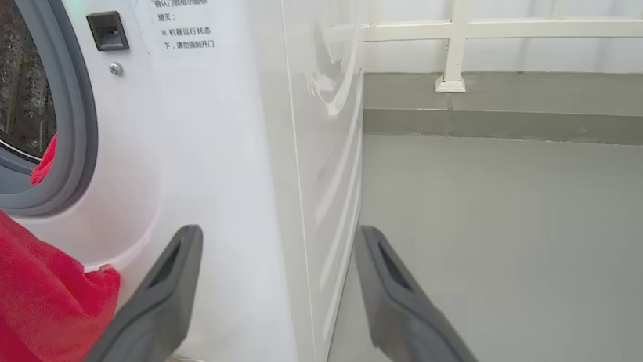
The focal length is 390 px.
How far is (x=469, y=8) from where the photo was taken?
104.4 centimetres

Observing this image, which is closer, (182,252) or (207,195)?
(182,252)

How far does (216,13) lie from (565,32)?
1109mm

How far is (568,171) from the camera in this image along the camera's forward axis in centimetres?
93.9

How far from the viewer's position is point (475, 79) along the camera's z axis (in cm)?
121.9

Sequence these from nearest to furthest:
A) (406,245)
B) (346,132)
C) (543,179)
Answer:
(346,132) → (406,245) → (543,179)

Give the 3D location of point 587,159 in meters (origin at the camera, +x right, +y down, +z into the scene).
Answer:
(0.610, -0.048, 0.977)

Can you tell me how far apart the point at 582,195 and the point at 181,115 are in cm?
89.4

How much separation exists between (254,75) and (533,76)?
1222 millimetres

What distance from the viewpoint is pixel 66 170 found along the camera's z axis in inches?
11.68

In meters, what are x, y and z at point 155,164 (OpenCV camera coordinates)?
(-0.125, -0.013, 0.276)

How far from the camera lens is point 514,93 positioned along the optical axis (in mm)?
1124

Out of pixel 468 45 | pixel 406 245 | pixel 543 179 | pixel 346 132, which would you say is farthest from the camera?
pixel 468 45

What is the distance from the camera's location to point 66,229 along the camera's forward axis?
0.35 m

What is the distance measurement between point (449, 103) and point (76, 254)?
0.98 meters

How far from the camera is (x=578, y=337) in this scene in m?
0.59

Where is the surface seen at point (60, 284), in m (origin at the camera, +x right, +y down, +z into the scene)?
(-0.201, 0.079, 0.265)

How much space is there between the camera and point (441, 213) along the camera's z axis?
32.74 inches

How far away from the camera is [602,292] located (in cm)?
65.3

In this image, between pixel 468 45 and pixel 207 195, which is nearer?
pixel 207 195

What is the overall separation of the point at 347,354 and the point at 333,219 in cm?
22.4

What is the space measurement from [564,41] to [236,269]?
1.25 m

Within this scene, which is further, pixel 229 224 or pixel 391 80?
pixel 391 80
